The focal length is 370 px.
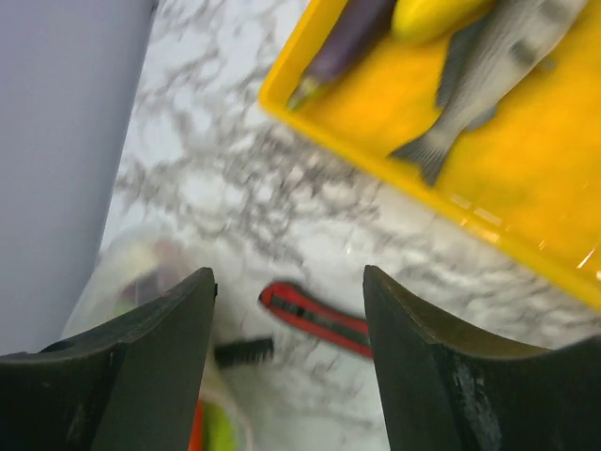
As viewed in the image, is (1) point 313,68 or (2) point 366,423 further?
(1) point 313,68

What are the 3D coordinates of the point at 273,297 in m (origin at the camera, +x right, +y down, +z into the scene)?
(-0.029, 0.068, 0.362)

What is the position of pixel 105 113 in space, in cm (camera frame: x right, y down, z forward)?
(-32.2, -18.6, 59.5)

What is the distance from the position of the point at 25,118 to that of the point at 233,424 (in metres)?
0.501

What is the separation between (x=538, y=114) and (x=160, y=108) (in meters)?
0.476

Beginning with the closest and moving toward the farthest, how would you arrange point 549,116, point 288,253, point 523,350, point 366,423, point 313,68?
point 523,350, point 549,116, point 366,423, point 313,68, point 288,253

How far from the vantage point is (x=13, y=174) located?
1.655 feet

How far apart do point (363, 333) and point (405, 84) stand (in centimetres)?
22.9

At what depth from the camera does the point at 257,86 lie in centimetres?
44.2

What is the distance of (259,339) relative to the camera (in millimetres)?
378

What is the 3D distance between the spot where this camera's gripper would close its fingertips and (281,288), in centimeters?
21.5

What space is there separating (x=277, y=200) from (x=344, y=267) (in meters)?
0.108

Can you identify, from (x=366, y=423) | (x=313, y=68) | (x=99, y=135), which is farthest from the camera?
(x=99, y=135)

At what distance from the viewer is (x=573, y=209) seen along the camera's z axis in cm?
26.1

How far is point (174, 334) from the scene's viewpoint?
0.102 metres

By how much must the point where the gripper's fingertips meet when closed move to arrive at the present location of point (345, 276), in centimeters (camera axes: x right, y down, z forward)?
(4.5, 2.6, 19.7)

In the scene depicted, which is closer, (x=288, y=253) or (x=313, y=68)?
(x=313, y=68)

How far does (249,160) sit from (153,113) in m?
0.216

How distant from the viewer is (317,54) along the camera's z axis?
13.84 inches

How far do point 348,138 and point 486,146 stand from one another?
125mm

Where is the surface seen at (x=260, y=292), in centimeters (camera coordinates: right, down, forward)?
(-4.3, 6.6, 37.5)

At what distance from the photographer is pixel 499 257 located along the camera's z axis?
282 mm

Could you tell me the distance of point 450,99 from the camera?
0.303 meters

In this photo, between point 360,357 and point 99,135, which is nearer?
point 360,357

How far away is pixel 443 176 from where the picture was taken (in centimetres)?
31.1

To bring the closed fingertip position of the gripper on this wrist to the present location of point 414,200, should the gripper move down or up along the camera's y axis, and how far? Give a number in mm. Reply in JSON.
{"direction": "up", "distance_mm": 43}

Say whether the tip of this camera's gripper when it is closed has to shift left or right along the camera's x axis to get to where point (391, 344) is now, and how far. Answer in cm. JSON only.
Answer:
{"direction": "right", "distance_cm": 3.1}
